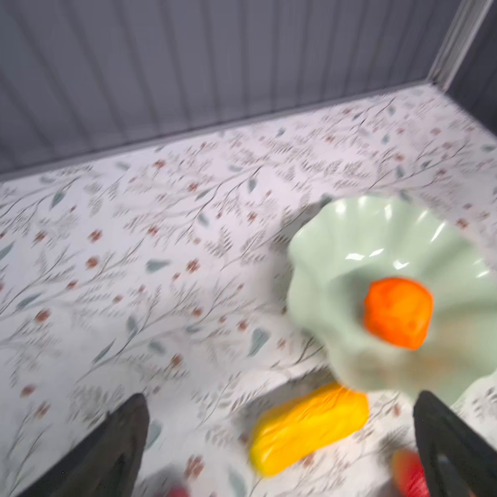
Which is closer to the tips of the gripper's fingers, the mint-green fruit bowl at (369, 239) or the strawberry at (405, 466)?
The strawberry
Is the orange fruit at (400, 302) at a distance of at most 20 in from the gripper's fingertips, in a straight line? True or false?
True
